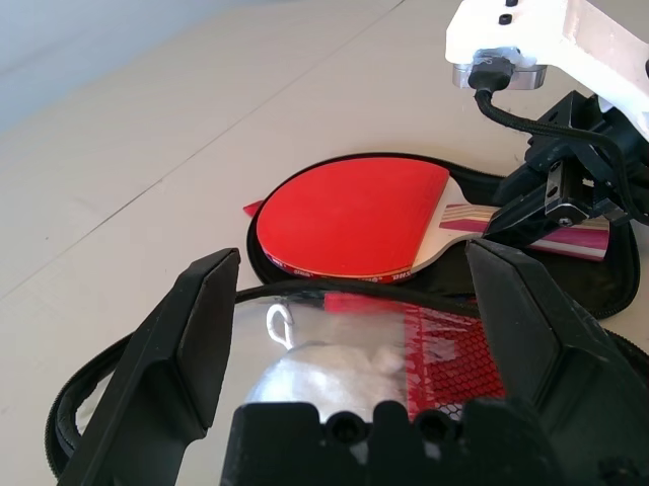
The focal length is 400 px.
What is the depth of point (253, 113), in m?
0.51
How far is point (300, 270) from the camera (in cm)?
27.3
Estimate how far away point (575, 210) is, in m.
0.20
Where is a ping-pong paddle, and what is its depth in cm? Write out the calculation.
Position in the image: (368, 218)
Edge pixels: (258, 219), (489, 219)
Span in the image = 489 - 258 = 231 px
Physical span ~ 17.2 cm
Distance = focal length * physical span / span in the image = 400 * 17.2 / 231 = 29.8 cm
